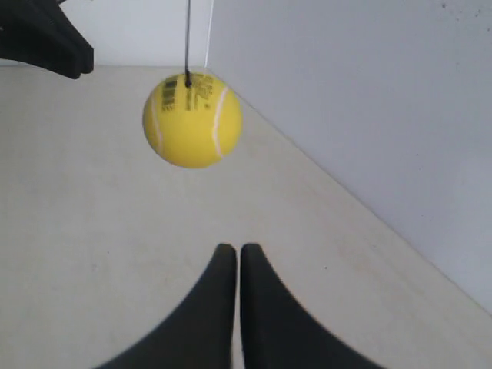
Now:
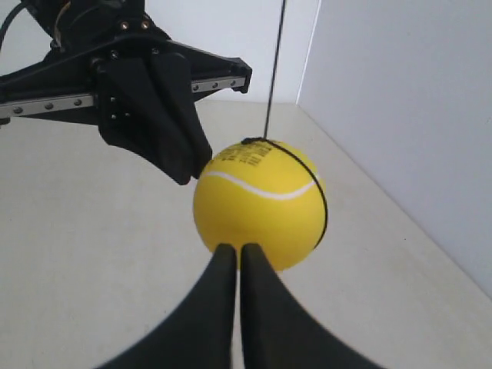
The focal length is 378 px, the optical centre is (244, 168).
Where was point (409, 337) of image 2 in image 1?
[307, 243]
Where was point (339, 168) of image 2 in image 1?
[248, 123]
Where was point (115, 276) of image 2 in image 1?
[53, 230]
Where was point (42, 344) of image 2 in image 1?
out of view
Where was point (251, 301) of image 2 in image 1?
on the gripper
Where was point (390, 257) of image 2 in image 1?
[293, 189]
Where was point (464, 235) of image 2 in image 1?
[347, 165]
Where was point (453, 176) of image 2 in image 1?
[336, 119]
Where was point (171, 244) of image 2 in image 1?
[101, 199]
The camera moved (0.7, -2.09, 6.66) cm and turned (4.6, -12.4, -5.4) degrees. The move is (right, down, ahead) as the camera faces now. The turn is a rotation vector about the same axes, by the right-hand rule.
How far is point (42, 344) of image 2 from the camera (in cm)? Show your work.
In image 1: out of view, so can't triangulate
Estimated depth ~ 31.3 cm
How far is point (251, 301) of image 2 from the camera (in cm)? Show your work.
In image 1: it moves with the camera, so can't triangulate
Estimated depth ~ 8.3 cm
